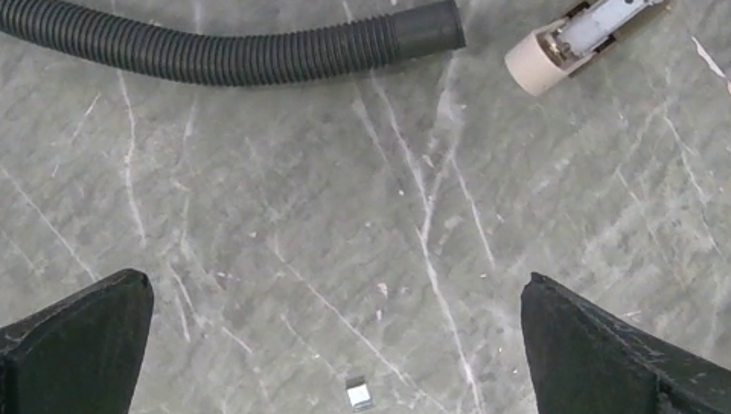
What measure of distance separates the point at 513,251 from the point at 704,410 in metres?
0.26

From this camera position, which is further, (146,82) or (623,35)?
(146,82)

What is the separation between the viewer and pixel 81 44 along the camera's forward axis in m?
0.33

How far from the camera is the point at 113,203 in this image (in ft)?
1.13

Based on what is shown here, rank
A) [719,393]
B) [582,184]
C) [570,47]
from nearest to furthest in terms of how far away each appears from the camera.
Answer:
[719,393] < [570,47] < [582,184]

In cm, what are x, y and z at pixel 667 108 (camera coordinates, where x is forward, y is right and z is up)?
(31.8, 14.6, 4.7)

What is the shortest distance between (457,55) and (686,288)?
15.9cm

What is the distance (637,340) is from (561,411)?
2.5cm

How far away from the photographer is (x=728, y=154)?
1.036 feet

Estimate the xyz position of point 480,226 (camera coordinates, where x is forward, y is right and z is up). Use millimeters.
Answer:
(328, 57, -9)

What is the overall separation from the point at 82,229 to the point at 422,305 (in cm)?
18.3

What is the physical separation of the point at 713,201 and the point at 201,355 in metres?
0.27

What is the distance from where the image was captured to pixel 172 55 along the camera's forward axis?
319 mm

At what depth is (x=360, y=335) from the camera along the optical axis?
0.34m

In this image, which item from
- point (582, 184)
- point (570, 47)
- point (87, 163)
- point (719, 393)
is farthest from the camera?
point (87, 163)

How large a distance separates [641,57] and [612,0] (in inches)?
1.29

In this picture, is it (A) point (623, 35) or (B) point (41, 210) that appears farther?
(B) point (41, 210)

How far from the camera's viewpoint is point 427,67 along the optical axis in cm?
32.7

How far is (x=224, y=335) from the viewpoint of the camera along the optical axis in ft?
1.12

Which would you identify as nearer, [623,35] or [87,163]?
[623,35]

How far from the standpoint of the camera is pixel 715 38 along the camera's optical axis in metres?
0.31

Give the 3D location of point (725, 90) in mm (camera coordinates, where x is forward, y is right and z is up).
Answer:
(315, 173, 56)

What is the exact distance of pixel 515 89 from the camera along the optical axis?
0.32m
